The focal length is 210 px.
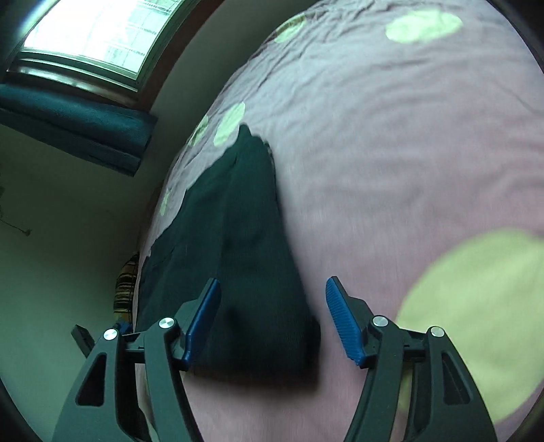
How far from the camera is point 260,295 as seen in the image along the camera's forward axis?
0.146m

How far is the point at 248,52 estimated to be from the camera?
526 millimetres

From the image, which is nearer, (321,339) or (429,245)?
(429,245)

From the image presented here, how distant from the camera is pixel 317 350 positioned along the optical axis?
12.4 centimetres

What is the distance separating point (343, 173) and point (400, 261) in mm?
84

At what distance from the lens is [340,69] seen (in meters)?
0.199

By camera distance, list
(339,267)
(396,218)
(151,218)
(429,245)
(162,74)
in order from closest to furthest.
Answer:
1. (429,245)
2. (396,218)
3. (339,267)
4. (162,74)
5. (151,218)

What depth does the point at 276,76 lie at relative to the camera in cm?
32.2

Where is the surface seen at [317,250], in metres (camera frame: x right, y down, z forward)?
(0.034, 0.017, 0.157)

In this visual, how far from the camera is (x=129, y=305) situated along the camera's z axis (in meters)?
0.715

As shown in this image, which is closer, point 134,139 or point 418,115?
point 418,115

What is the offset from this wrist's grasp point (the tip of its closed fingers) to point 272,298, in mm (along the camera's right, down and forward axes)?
(-1, 13, 12)

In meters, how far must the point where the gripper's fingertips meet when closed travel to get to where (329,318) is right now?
0.046

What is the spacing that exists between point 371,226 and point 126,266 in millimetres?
1039

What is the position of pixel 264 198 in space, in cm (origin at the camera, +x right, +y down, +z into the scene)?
(-0.8, -2.8, 19.6)

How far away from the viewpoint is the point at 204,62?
0.535 metres

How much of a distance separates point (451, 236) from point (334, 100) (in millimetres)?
181

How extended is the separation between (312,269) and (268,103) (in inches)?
11.15

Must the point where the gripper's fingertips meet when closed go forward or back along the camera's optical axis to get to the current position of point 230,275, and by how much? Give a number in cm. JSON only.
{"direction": "forward", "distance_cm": 3.8}

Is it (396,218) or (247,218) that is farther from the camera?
(247,218)

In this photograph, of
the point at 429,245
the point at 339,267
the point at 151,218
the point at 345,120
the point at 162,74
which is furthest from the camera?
the point at 151,218

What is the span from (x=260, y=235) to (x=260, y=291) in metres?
0.050

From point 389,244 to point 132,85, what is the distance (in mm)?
1009

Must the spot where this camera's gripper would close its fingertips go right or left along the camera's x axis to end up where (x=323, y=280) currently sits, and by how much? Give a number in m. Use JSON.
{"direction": "right", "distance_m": 0.036}

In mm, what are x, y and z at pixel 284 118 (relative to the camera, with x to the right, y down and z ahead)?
(15, -146, 251)

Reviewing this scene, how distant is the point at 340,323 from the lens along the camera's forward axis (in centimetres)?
9.0

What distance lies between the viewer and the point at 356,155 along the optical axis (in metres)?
0.154
